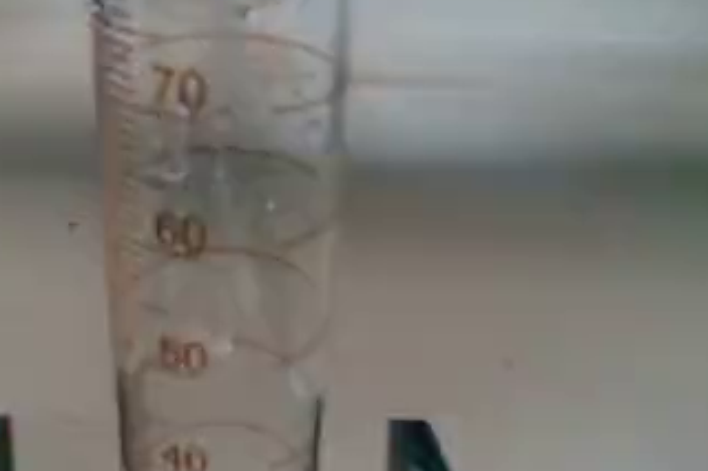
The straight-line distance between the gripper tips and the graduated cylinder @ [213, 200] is 74 millimetres.
